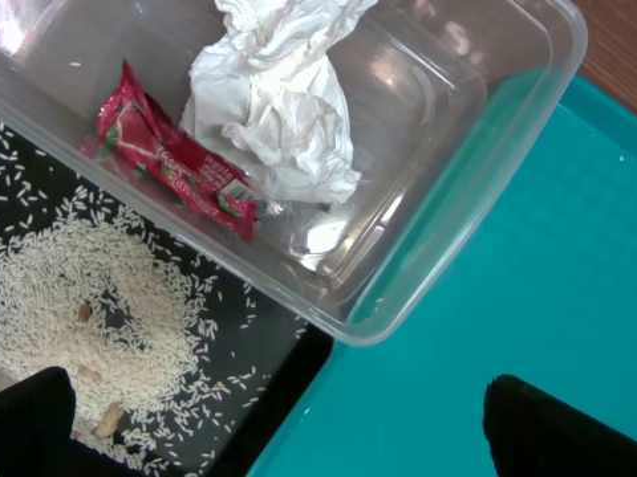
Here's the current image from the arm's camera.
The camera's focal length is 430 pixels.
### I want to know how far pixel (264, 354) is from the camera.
12 inches

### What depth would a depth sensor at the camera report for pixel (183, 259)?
11 inches

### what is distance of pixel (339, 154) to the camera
10 inches

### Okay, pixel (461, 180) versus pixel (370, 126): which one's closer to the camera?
pixel (461, 180)

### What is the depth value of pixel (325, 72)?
10 inches

